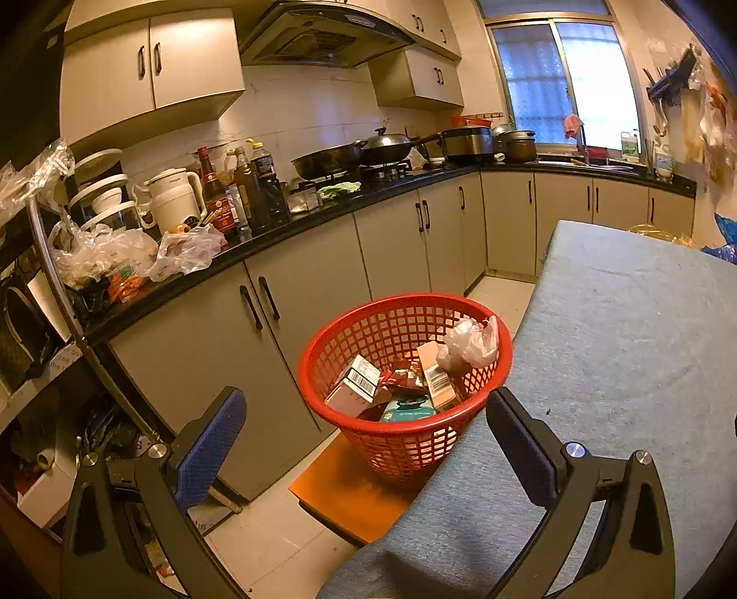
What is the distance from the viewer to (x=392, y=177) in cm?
116.2

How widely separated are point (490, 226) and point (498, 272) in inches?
13.25

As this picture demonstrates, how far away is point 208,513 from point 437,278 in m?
1.428

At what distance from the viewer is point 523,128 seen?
5.499 ft

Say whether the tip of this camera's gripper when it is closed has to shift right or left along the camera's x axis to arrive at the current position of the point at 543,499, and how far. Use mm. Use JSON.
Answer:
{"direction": "right", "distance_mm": 51}

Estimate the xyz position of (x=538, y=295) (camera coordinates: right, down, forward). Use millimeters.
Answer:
(210, -13, 300)

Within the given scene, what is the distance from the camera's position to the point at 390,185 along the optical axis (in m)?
0.992

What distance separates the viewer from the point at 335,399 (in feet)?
0.846

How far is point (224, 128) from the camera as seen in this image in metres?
0.921

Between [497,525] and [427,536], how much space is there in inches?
1.59

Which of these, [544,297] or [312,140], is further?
[312,140]

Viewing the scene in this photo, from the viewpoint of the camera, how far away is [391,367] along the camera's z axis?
1.241 feet

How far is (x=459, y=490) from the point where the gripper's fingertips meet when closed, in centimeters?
9.5

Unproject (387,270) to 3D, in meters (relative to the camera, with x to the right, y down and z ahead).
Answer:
(0.078, -0.133, 1.053)

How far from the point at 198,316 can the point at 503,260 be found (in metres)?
1.791

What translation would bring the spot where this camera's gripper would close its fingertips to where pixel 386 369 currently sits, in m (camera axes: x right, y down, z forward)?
(0.027, 0.050, 0.239)

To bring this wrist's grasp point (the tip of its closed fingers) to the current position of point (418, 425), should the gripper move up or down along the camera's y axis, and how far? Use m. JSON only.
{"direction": "down", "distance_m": 0.048}

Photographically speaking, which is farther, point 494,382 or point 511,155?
point 511,155

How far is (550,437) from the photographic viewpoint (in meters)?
0.067

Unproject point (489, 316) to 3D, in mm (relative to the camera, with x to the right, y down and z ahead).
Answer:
(128, 11, 274)

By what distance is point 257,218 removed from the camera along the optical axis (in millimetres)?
727

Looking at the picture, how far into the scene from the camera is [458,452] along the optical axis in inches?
6.38

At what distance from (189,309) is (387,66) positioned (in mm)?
1760

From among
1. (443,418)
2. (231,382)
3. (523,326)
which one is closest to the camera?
(443,418)

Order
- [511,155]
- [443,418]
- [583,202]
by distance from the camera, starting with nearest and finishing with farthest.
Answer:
[443,418], [583,202], [511,155]

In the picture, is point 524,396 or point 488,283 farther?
point 488,283

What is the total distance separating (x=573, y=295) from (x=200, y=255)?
2.223 feet
